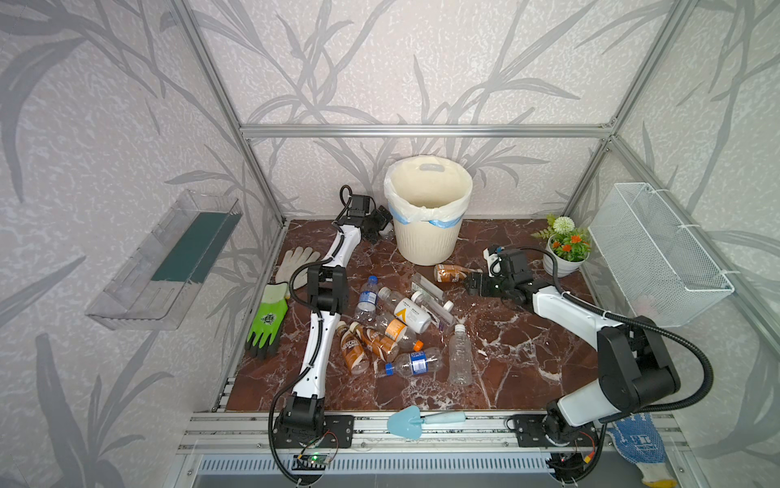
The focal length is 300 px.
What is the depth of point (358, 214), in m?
0.965
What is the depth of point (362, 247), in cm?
115.0
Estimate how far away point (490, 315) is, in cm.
96.6
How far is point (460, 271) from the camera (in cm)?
101.0
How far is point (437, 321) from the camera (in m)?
0.902
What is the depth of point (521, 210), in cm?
127.6
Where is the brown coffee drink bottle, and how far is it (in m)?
(443, 273), 1.001 m
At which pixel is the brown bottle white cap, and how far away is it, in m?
(353, 349), 0.842 m
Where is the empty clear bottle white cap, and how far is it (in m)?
(460, 338), 0.891 m
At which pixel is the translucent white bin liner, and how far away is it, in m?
(441, 188), 1.067 m
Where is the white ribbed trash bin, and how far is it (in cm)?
(427, 205), 85.7 cm
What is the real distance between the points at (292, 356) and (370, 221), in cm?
48.5
